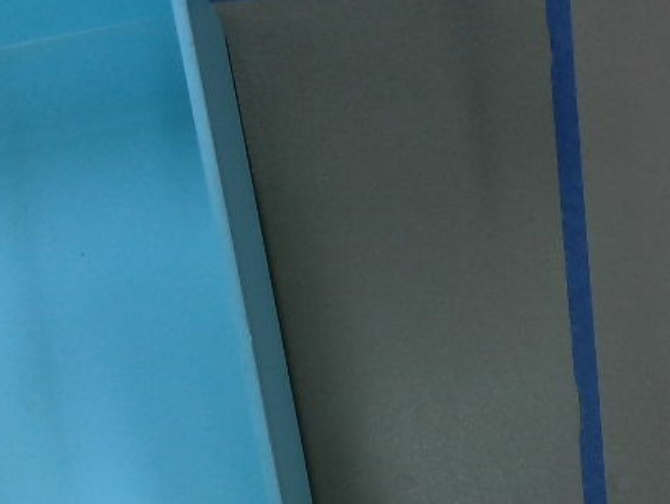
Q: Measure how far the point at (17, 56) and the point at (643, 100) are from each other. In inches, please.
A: 10.4 in
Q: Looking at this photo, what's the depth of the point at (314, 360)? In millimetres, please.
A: 331 mm
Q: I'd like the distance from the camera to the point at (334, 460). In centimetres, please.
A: 33.4 cm
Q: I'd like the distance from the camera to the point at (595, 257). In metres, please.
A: 0.320 m
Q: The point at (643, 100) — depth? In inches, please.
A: 12.3 in
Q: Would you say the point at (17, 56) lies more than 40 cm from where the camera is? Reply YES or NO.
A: NO
